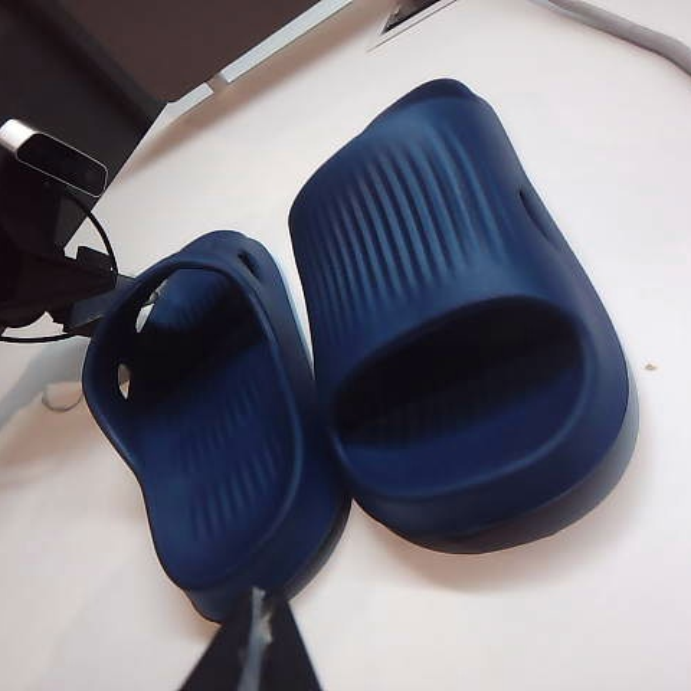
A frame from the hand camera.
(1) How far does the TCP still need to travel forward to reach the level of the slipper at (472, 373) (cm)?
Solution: About 12.6cm along the axis.
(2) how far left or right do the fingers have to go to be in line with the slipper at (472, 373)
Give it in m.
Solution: Looks like 0.057m to the right.
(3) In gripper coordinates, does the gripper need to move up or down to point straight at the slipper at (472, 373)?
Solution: You'd move down.
